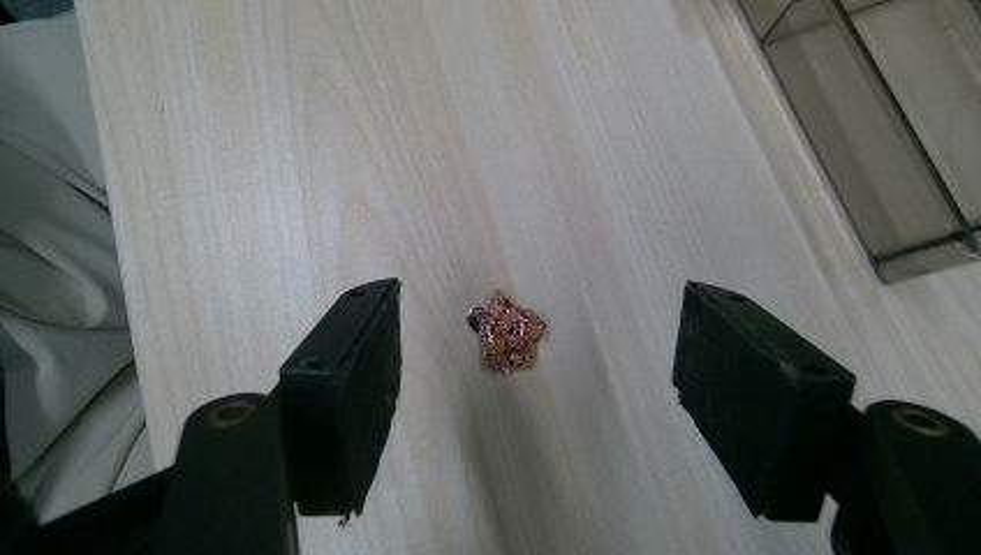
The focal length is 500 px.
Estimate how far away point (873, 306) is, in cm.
13.8
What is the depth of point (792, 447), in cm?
6.8
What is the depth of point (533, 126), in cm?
15.0
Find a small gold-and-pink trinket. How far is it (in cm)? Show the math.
Pixel: (505, 334)
Opposite edges: (468, 315), (534, 352)
Size in the image = √((534 − 468)² + (352 − 315)²) = 76 px
Physical size ≈ 2.1 cm
Distance from the camera = focal length × physical size ÷ size in the image = 500 × 2.1 ÷ 76 = 13.8 cm
